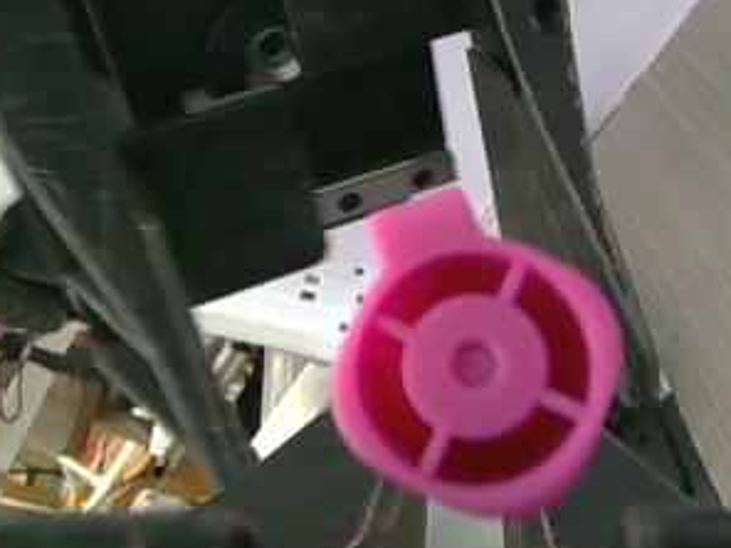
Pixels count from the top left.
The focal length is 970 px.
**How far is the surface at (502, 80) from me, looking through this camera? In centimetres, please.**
Estimated at 19.9 cm.

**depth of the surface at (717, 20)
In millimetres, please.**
Its depth is about 656 mm.

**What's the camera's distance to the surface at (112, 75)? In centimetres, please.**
19.5 cm from the camera.

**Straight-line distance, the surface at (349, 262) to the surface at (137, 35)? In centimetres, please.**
Close to 36.8 cm.

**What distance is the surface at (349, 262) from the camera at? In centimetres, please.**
About 56.5 cm from the camera.

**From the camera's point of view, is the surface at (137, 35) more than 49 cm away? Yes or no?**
No.

